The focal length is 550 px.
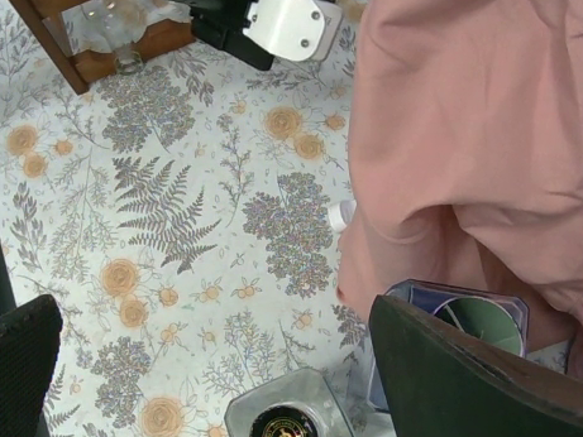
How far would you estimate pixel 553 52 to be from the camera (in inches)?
9.41

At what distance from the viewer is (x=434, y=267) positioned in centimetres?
36.6

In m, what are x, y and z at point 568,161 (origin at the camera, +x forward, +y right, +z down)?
(0.257, 0.120, -0.025)

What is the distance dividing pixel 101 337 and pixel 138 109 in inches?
10.33

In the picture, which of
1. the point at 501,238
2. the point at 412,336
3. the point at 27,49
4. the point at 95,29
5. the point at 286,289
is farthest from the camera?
the point at 27,49

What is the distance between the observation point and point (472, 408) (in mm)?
96

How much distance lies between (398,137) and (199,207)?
12.63 inches

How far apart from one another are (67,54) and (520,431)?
60.8 cm

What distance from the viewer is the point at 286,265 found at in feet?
1.776

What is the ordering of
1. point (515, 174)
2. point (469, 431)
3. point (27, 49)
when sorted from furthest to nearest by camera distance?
1. point (27, 49)
2. point (515, 174)
3. point (469, 431)

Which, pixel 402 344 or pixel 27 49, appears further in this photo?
pixel 27 49

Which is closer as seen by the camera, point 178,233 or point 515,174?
point 515,174

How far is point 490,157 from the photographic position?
26.5cm

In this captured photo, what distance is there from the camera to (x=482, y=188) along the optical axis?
271 mm

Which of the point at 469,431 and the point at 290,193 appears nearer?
the point at 469,431

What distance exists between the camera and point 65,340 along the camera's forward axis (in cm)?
52.4

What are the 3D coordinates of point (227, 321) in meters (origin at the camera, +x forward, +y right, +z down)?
(0.524, -0.063, 0.100)

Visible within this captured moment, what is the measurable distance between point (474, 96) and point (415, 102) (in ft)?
0.090

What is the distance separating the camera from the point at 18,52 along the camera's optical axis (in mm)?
656

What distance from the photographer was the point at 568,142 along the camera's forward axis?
25.3 cm

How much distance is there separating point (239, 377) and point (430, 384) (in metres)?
0.415

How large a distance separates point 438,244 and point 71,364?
1.217 ft

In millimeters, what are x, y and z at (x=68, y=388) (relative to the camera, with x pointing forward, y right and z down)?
(506, -218, 167)
